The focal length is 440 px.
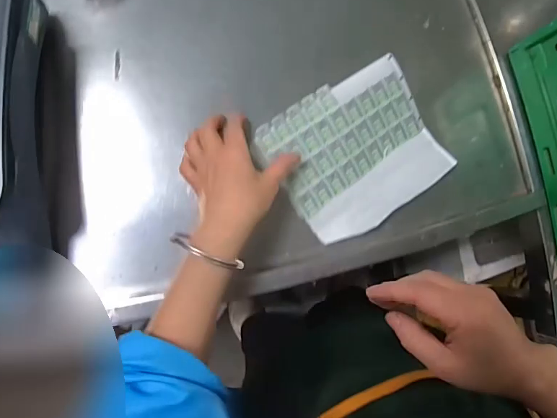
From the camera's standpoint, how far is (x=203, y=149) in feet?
1.41

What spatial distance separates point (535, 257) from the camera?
1.860 feet

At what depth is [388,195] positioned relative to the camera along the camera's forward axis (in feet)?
1.65

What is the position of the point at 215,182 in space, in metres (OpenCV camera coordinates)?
(-0.058, -0.024, 0.406)

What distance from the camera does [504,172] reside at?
1.809ft

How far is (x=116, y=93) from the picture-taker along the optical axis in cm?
48.0

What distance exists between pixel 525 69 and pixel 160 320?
1.777 feet

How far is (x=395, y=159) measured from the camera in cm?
51.3

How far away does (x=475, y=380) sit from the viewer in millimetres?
265

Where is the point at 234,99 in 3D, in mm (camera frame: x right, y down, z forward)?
(-50, -124, 493)

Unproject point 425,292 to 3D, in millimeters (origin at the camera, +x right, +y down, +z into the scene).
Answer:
(97, 57, 280)

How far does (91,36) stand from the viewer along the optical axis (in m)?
0.47

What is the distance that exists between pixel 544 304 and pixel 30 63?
0.74 m

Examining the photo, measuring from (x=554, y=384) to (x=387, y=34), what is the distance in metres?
0.45

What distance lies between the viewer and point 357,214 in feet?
1.63
